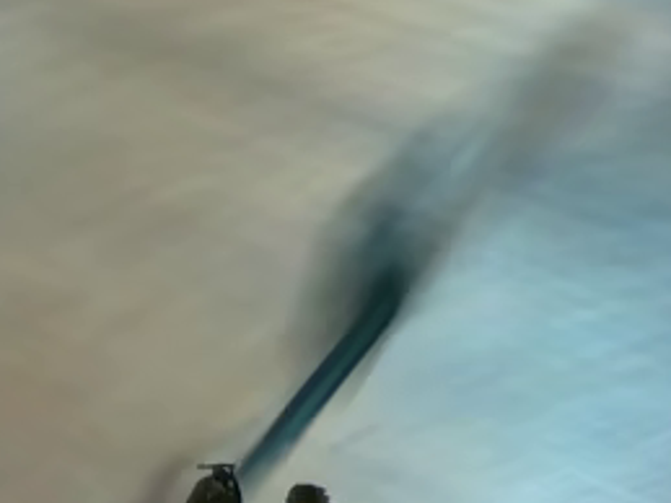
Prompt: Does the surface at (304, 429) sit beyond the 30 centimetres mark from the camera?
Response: No.

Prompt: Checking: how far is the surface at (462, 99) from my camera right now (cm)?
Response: It's about 15.0 centimetres away.

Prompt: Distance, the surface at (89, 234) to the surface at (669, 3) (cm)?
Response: roughly 14.7 centimetres

